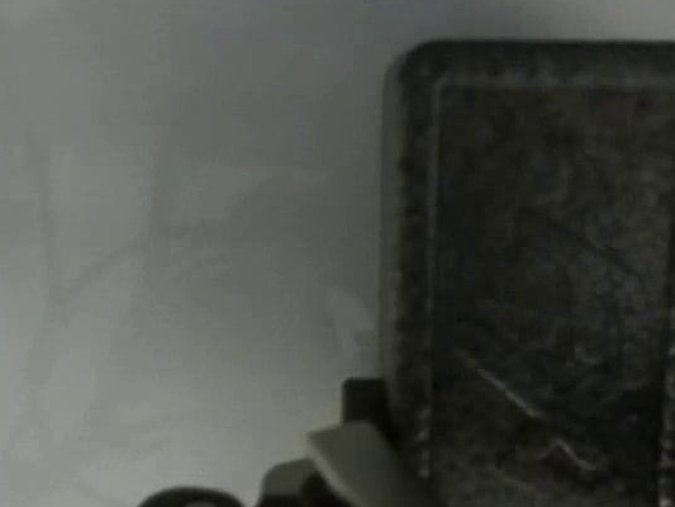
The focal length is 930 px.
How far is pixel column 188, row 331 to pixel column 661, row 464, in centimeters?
9.9
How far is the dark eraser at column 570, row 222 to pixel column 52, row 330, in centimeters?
11.3
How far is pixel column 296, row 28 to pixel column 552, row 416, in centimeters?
9.3
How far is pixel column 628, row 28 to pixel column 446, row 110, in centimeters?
6.8
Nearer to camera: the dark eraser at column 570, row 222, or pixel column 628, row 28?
dark eraser at column 570, row 222
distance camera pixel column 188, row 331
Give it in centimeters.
19.5
